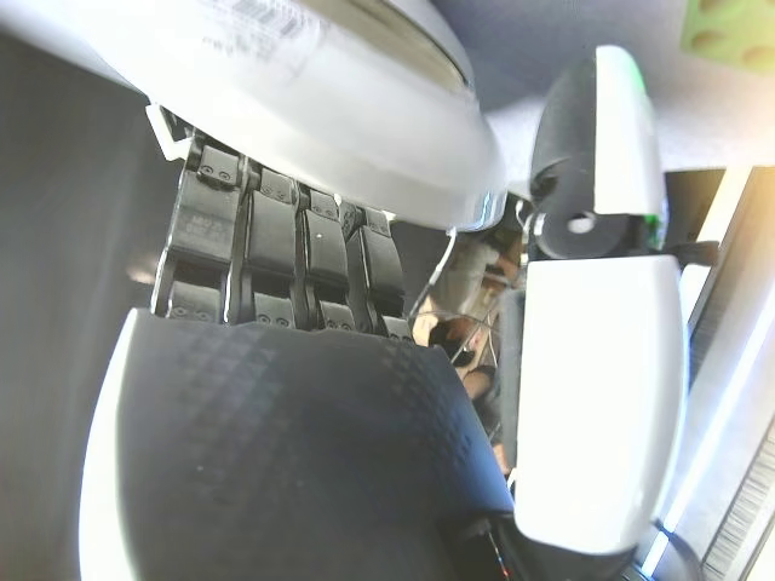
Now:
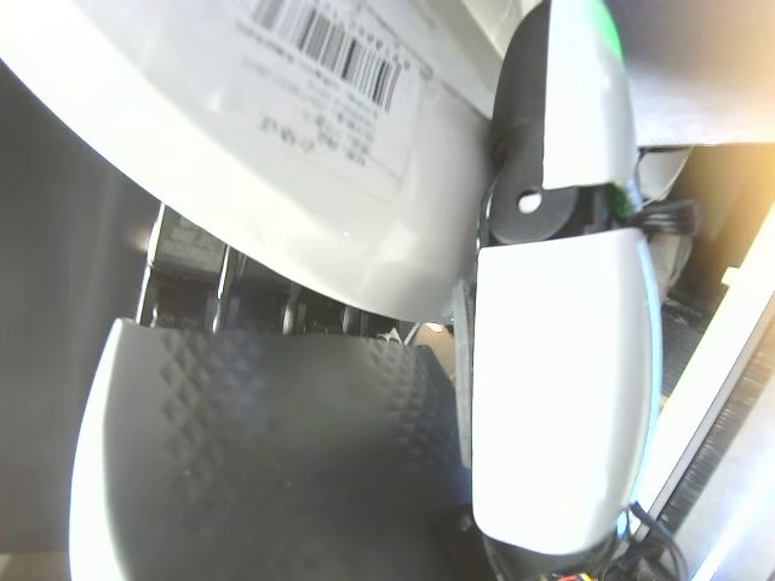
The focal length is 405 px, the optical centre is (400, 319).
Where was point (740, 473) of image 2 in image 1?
[683, 454]
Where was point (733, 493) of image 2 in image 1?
[678, 471]
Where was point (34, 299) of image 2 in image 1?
[40, 318]
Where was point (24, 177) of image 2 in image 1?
[39, 205]
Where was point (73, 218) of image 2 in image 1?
[81, 243]
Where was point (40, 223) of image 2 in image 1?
[50, 247]
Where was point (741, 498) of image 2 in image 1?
[685, 475]
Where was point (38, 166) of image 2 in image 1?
[52, 195]
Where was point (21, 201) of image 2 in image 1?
[34, 226]
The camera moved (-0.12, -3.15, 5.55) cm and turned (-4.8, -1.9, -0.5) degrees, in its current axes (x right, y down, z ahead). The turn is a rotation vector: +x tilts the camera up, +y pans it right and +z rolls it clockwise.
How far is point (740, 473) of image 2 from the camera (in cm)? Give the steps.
In image 1: (683, 454)
Lens distortion: too large to triangulate
Estimated depth: about 34.7 cm
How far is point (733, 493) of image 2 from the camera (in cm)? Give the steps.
In image 1: (678, 471)
Lens distortion: too large to triangulate
Estimated depth: about 34.8 cm
